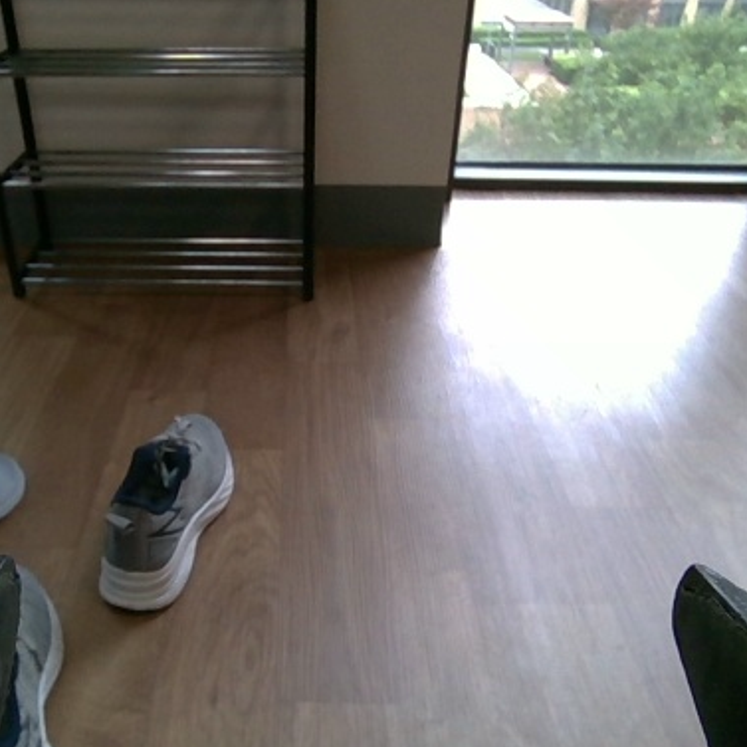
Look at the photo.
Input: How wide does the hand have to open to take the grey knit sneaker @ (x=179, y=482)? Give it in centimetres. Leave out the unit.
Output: 9.0
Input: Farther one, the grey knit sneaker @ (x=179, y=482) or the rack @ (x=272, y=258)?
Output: rack
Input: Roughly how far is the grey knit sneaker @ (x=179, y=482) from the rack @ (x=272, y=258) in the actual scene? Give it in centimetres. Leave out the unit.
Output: 74.4
